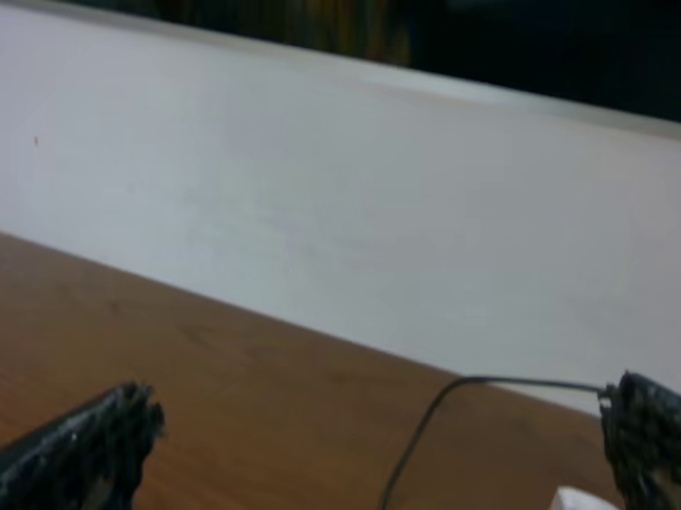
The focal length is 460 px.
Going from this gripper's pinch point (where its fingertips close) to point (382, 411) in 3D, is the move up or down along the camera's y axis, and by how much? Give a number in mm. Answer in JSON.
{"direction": "down", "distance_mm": 140}

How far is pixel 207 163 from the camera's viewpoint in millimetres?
664

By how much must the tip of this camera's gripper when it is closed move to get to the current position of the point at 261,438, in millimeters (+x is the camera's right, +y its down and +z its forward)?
(-80, 139, 345)

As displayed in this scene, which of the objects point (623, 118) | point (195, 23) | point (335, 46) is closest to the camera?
point (623, 118)

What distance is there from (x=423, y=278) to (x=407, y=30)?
1.073 ft

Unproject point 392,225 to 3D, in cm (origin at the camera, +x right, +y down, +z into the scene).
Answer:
(7.0, -3.9, 61.0)

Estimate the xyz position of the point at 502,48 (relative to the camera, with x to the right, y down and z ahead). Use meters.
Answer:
(0.206, -0.262, 0.568)

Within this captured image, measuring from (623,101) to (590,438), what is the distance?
0.409m

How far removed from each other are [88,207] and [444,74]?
56.8cm

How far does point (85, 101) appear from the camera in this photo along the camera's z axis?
2.284ft

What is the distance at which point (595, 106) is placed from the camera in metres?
0.547

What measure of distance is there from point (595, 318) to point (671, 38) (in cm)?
34.8

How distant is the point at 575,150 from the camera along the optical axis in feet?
1.749

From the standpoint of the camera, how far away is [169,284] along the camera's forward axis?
724 millimetres

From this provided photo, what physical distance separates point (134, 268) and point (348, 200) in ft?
1.227

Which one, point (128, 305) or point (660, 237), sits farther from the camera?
point (128, 305)

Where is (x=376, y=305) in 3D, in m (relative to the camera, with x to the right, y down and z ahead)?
(0.051, 0.070, 0.640)

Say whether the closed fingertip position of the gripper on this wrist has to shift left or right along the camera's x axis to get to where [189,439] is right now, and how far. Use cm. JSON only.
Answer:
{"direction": "left", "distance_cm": 14.2}

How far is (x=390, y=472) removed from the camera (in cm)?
42.0

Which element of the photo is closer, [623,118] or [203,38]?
[623,118]

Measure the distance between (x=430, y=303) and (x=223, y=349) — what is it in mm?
276

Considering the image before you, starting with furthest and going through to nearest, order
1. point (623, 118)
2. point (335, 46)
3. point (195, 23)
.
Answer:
point (195, 23)
point (335, 46)
point (623, 118)

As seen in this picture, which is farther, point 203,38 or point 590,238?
point 203,38

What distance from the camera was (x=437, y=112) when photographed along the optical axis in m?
0.566

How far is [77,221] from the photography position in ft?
2.446

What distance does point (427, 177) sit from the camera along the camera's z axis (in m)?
0.585

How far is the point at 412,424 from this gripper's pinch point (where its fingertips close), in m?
0.432
